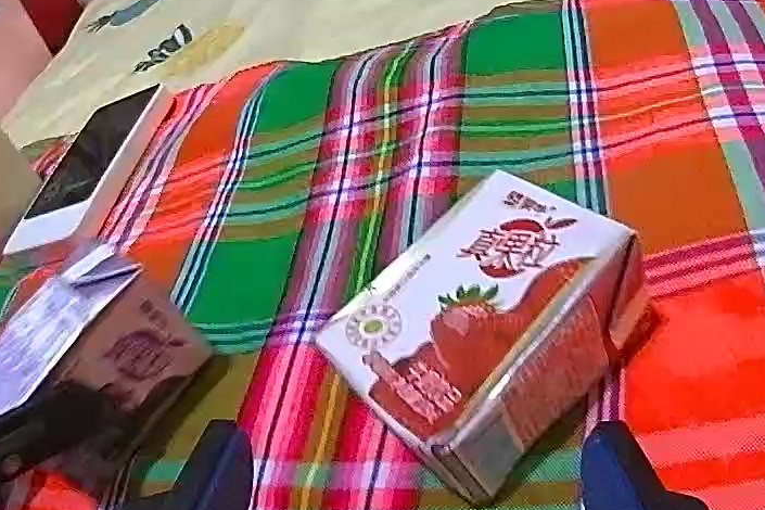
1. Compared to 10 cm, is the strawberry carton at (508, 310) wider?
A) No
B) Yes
A
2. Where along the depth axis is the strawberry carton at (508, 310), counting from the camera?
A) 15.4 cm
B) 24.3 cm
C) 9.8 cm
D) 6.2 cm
A
